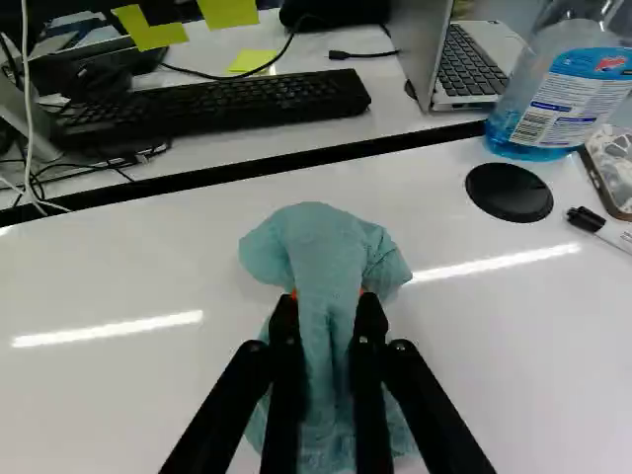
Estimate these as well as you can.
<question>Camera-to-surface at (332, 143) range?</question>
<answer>about 31.1 centimeters</answer>
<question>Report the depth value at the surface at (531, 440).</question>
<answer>about 14.8 centimeters</answer>
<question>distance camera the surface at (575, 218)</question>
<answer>about 22.5 centimeters</answer>
